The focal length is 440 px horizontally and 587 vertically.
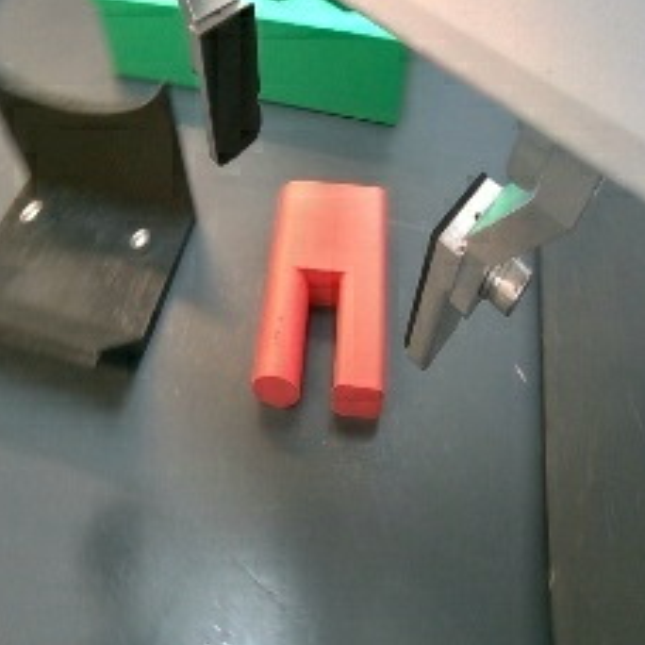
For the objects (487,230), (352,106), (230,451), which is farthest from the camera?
(352,106)

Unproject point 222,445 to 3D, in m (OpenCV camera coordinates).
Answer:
(-0.049, 0.045, 0.215)

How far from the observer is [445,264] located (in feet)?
0.381

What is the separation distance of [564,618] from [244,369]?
0.161 m

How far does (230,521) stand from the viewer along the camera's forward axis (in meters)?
0.199

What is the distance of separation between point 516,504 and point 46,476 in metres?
0.221

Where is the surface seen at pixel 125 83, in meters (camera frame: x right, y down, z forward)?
(-0.158, -0.144, 0.342)

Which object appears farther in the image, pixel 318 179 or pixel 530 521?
pixel 318 179

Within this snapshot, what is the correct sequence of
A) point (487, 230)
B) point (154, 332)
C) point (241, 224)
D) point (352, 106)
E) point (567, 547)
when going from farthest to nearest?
1. point (352, 106)
2. point (241, 224)
3. point (154, 332)
4. point (567, 547)
5. point (487, 230)

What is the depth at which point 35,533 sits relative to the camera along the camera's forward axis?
0.637ft

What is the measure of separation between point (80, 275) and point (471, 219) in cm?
22.4

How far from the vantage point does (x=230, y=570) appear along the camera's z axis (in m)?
0.191

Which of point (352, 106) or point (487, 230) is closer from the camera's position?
point (487, 230)

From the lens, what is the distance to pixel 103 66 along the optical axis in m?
0.352

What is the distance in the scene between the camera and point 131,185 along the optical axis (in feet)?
0.864

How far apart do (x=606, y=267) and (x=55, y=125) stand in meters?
0.304

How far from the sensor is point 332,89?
0.313m

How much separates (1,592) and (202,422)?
0.099m

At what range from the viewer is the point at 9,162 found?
0.300 metres

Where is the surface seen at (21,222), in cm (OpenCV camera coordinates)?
(-19.0, -4.7, 26.5)

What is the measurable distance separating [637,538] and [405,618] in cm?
8.9

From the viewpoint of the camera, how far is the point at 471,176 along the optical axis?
0.981 ft

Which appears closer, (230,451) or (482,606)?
(482,606)
